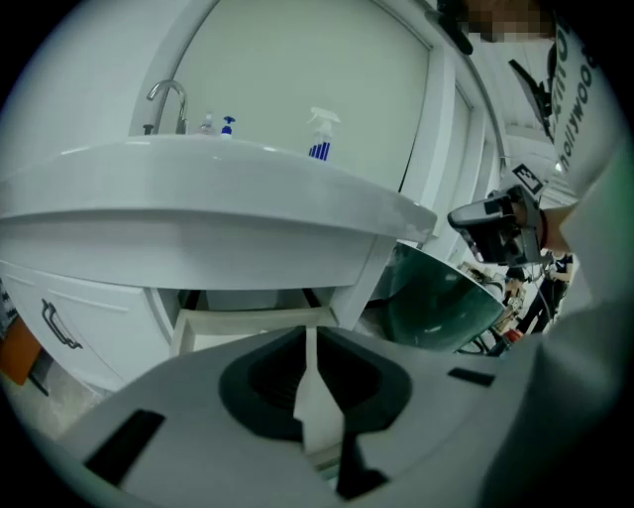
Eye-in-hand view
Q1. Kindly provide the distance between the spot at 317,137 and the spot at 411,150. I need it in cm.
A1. 107

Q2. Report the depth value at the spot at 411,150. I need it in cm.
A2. 91

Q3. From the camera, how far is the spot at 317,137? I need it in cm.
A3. 34

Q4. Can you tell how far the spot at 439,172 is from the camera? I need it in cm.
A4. 87

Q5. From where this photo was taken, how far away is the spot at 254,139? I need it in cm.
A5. 56

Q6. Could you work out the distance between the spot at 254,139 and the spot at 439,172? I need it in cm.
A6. 128

